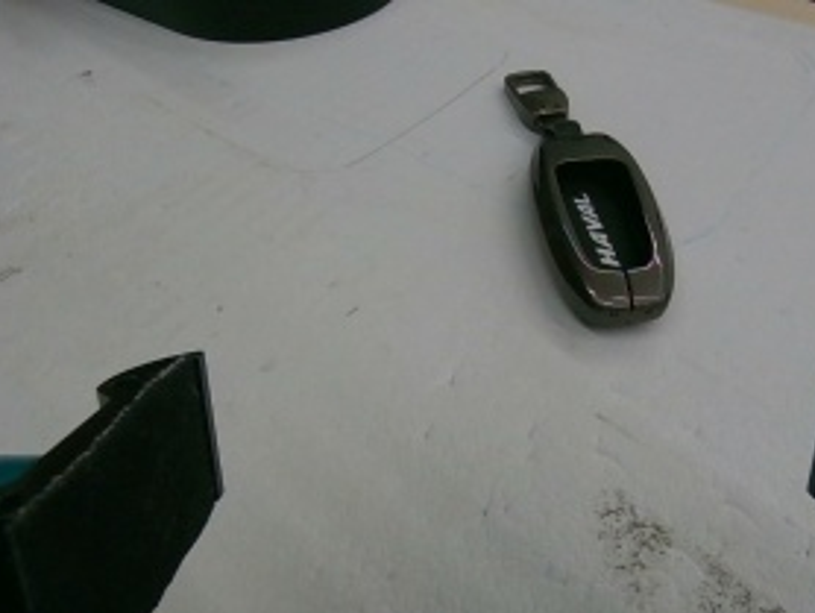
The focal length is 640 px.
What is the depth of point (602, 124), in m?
0.267
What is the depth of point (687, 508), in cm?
15.8
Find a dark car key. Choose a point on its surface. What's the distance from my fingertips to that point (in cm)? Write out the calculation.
Where the fingertips would meet: pixel (495, 388), depth ~ 11.2 cm
Dark car key: pixel (608, 239), depth ~ 20.2 cm
Ahead = object depth - fingertip depth = 20.2 - 11.2 = 9.0 cm
Right of the fingertips ~ 4.3 cm
Down from the fingertips ~ -4.2 cm
Total distance = sqrt(ahead**2 + right**2 + down**2) = sqrt(9.0**2 + 4.3**2 + (-4.2)**2) = 10.8 cm
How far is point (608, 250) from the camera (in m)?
0.198
